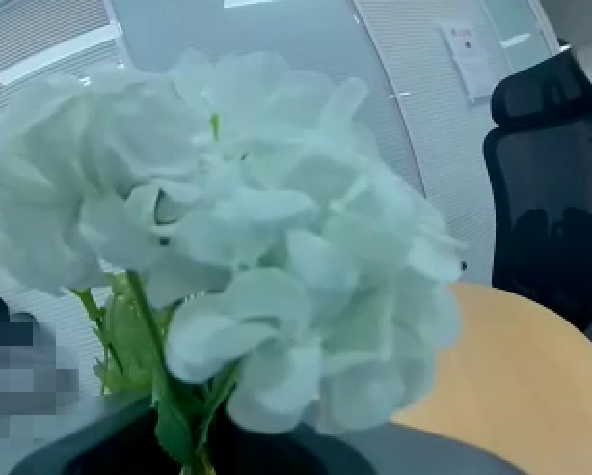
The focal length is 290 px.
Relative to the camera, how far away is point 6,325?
692mm

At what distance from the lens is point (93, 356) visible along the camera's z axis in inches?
35.50

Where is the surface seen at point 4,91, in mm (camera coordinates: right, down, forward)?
(-1112, -617, 701)

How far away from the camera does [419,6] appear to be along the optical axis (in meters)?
1.38

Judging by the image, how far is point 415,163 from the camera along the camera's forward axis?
4.499 ft

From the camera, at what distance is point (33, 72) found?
0.74 m

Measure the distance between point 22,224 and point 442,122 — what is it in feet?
5.54

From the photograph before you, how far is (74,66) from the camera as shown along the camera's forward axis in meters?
0.81

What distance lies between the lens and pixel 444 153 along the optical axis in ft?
4.71

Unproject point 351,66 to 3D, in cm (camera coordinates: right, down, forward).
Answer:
(28.2, -74.3, 123.2)

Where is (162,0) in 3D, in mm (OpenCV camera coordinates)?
(-476, -998, 920)

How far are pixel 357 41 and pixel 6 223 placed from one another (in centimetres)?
152.9

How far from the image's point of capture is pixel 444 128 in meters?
1.43

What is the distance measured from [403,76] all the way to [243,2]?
0.80 meters

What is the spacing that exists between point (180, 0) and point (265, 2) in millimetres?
366

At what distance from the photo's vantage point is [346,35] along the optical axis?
47.97 inches
